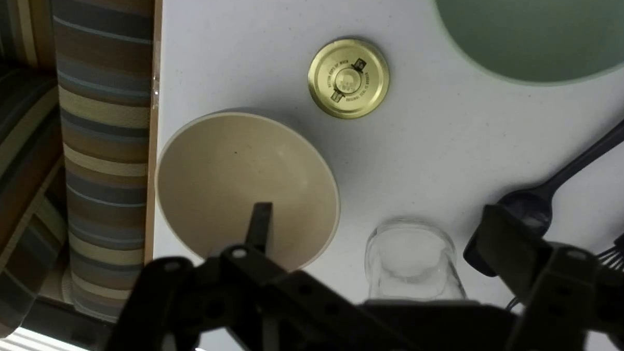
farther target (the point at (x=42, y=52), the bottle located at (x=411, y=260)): The point at (x=42, y=52).
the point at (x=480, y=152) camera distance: 33 cm.
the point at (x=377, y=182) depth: 36 cm.
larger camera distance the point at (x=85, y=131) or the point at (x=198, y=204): The point at (x=85, y=131).
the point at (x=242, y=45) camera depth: 32 cm.
